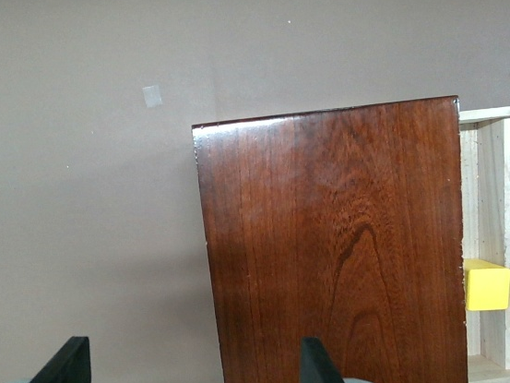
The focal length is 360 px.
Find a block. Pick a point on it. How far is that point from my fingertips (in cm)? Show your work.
Where the fingertips would meet: pixel (195, 350), depth ≈ 16.4 cm
Block: pixel (485, 286), depth ≈ 40.2 cm
Ahead = object depth - fingertip depth = 40.2 - 16.4 = 23.8 cm
Right of the fingertips ≈ 31.4 cm
Down from the fingertips ≈ 1.8 cm
Straight-line distance = √(ahead² + right² + down²) = √(23.8² + 31.4² + 1.8²) = 39.4 cm
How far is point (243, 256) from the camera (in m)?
0.346
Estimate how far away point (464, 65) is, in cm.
53.5
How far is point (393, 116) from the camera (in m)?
0.336
